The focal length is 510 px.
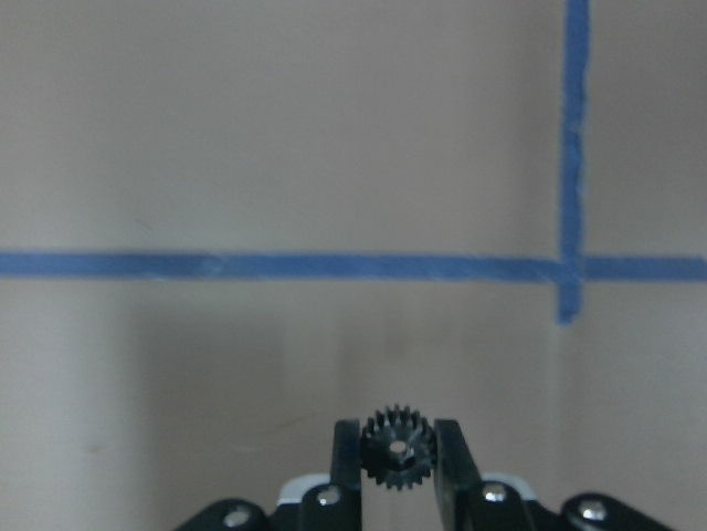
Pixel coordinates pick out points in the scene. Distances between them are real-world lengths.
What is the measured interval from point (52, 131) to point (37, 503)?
148 millimetres

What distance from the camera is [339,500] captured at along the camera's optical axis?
111 mm

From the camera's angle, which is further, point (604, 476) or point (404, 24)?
point (604, 476)

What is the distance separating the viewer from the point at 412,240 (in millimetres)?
198

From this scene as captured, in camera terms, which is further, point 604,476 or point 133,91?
point 604,476

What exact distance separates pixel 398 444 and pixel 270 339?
0.078 m

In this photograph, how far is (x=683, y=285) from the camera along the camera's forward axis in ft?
0.667

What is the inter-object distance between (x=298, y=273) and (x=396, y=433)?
0.077 metres

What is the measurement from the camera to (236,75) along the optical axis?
18.9 cm

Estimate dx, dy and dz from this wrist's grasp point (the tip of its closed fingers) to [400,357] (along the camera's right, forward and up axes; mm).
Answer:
(5, 43, 22)

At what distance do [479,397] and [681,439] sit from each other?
0.087 m

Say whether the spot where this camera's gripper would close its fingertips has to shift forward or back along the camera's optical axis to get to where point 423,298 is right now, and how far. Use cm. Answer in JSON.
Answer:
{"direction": "forward", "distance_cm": 4.0}

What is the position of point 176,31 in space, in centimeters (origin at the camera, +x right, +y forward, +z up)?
(-6.6, 18.7, 8.6)

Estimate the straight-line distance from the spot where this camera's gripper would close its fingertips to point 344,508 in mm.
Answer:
56

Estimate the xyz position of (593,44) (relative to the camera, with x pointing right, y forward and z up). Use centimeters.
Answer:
(8.9, 19.1, 8.3)

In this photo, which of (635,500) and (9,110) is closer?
(9,110)

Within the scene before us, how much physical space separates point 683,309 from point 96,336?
232 millimetres

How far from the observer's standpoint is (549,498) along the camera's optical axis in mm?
212

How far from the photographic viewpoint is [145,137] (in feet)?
0.627

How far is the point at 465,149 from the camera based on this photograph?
0.195 m

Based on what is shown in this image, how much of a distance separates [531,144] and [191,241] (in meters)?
0.135

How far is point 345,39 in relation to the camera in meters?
0.189

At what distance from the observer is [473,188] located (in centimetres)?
19.6

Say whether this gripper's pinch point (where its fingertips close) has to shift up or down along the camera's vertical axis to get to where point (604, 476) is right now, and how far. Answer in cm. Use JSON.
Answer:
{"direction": "down", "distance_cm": 2.9}

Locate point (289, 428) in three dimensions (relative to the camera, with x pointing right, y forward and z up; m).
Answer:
(-0.027, 0.206, -0.065)
